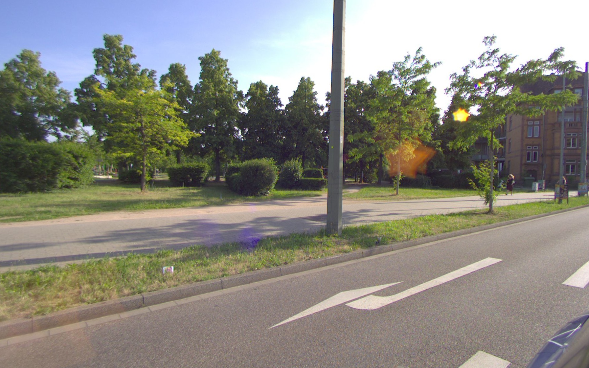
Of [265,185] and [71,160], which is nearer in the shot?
[265,185]

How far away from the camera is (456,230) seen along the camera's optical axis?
8910 mm

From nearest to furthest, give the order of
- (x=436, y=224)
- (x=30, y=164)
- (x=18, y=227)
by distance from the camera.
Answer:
1. (x=18, y=227)
2. (x=436, y=224)
3. (x=30, y=164)

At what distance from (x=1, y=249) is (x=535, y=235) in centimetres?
1202

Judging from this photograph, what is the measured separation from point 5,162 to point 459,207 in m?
21.9

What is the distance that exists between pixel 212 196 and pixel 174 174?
34.7 ft

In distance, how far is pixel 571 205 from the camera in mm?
18192

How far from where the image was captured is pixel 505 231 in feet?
31.1

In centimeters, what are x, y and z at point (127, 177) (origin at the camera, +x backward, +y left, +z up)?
(-2783, 1418, 58)

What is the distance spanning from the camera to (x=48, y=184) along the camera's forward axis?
17.6 metres

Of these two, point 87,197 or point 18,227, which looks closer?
point 18,227

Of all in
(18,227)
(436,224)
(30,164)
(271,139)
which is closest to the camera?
(18,227)

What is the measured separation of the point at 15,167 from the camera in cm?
1635

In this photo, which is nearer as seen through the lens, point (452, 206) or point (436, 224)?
point (436, 224)

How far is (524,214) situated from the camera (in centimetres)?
1302

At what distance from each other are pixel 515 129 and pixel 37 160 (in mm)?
62550

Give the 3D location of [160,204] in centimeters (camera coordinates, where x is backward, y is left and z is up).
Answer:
(-1228, 502, -73)

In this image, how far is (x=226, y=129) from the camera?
117ft

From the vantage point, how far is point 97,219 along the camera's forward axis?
902cm

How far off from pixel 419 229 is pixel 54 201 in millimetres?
13228

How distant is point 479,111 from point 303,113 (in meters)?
22.5

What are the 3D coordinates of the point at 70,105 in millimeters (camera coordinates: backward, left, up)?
(-32171, 22026, 7480)

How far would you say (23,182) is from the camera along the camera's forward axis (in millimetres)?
16537
